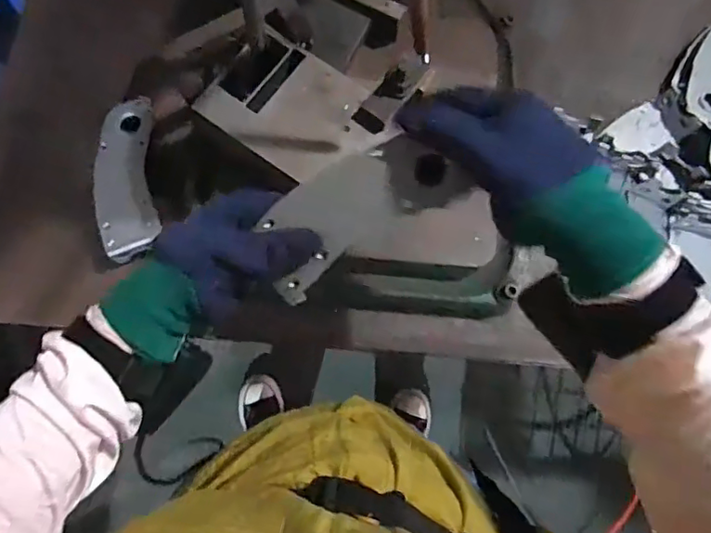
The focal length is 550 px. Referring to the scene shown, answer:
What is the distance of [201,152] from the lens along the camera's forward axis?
61.4 cm

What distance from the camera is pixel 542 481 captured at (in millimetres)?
1374

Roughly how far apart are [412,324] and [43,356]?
419 mm

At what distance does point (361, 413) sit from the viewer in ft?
1.474

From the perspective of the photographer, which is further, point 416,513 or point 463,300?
point 463,300

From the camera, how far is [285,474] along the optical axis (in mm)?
371

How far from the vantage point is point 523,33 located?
2.283 ft

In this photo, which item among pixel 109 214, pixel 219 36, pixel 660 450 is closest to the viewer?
pixel 660 450

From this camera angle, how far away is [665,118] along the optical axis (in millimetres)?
708

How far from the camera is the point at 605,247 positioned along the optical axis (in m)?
0.310

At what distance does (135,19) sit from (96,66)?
79mm

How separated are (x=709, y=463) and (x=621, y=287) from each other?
3.90 inches

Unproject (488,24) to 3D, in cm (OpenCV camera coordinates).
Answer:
(16.0, -29.3, 64.1)

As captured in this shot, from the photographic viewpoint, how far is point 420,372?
1368mm

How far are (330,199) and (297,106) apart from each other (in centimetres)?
17.3

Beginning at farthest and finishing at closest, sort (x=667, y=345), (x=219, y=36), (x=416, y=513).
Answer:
(x=219, y=36), (x=416, y=513), (x=667, y=345)

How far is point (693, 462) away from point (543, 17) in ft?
1.890

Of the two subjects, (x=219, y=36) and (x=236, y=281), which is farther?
(x=219, y=36)

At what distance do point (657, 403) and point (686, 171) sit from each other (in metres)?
0.470

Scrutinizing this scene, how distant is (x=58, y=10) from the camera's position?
64.0cm

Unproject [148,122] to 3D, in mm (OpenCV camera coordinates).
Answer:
(-240, -169, 622)

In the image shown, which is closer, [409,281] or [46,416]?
[46,416]

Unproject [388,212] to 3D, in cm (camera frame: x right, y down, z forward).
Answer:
(2.3, -4.0, 38.8)
